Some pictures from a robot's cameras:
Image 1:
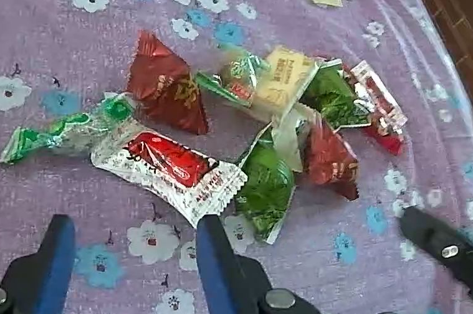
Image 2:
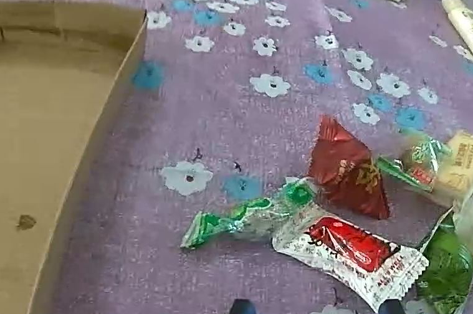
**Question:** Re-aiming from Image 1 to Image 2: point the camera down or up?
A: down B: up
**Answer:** B: up

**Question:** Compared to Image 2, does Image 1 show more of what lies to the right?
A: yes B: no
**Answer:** A: yes

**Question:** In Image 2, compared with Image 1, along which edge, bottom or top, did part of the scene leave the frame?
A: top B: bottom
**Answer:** B: bottom

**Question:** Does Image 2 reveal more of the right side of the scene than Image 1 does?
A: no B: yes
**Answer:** A: no

